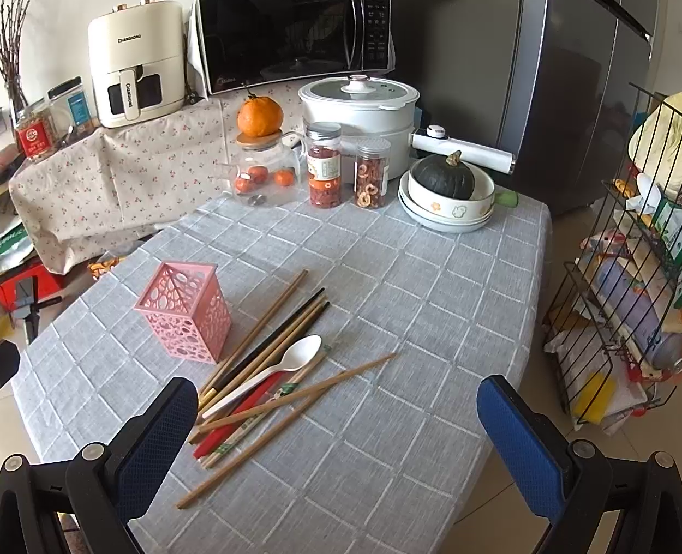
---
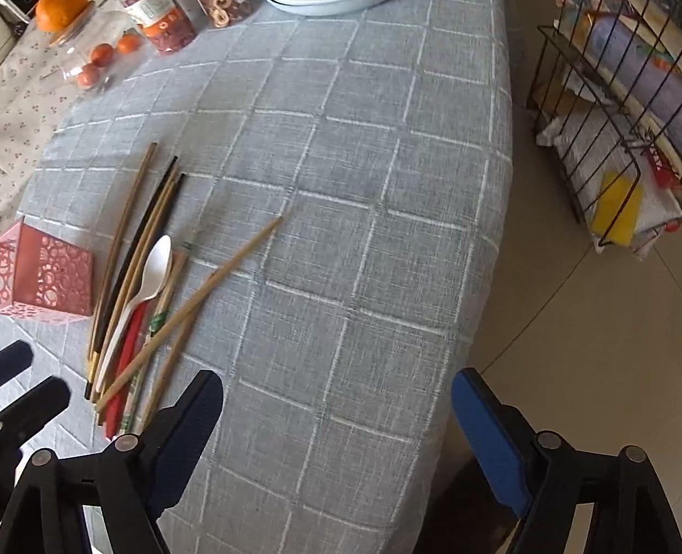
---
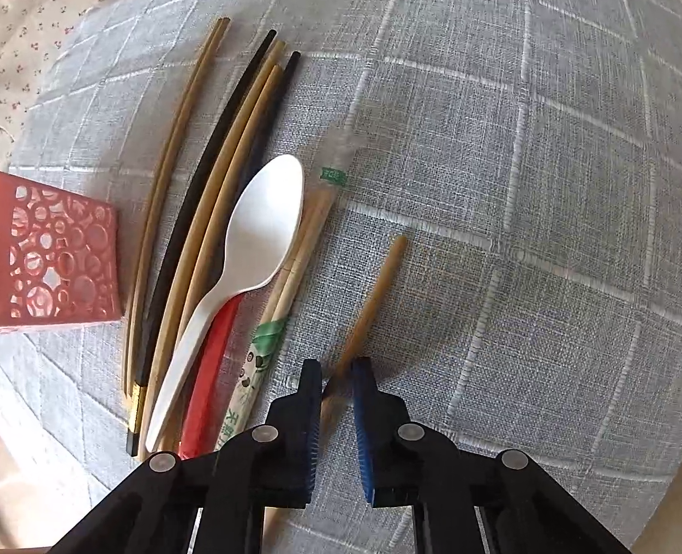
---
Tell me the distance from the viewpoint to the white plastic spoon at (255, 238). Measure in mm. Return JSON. {"estimate_mm": 124}
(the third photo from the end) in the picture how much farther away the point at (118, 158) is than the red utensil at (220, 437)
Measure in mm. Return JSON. {"estimate_mm": 319}
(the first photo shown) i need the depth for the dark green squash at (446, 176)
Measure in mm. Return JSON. {"estimate_mm": 486}
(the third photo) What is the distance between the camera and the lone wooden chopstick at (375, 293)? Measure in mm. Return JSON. {"estimate_mm": 123}
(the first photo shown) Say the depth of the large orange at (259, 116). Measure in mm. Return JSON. {"estimate_mm": 498}
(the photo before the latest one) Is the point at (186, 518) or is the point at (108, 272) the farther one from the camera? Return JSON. {"estimate": "point at (108, 272)"}
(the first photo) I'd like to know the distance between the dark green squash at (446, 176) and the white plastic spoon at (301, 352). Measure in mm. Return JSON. {"estimate_mm": 337}
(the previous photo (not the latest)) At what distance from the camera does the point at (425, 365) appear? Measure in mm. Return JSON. {"estimate_mm": 205}
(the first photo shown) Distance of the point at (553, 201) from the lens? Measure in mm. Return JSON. {"estimate_mm": 899}
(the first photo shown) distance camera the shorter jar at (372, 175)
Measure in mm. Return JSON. {"estimate_mm": 549}
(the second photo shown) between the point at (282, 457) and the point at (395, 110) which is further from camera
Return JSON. {"estimate": "point at (395, 110)"}
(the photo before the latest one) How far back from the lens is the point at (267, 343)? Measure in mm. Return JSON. {"estimate_mm": 226}
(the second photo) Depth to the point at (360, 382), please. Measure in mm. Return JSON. {"estimate_mm": 209}
